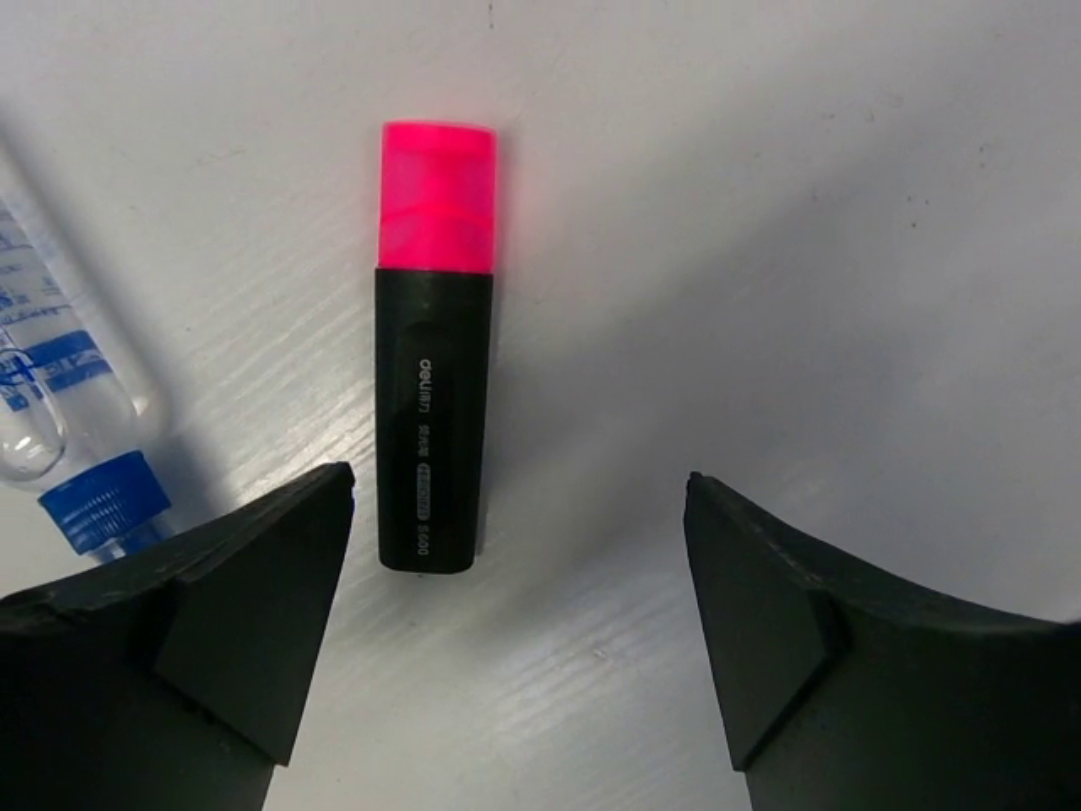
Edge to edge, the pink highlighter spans 2.6 cm.
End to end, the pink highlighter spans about 10.4 cm.
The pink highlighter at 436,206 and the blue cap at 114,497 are 9.8 cm apart.
